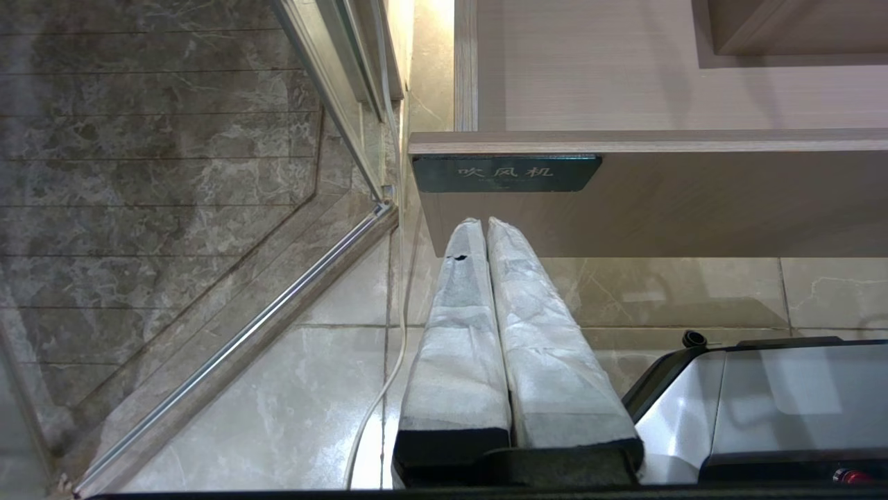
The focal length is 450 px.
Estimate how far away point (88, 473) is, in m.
0.56
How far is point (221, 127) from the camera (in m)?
0.69
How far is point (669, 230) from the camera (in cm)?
33.3
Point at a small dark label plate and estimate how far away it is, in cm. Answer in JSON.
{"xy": [505, 173], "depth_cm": 25.5}
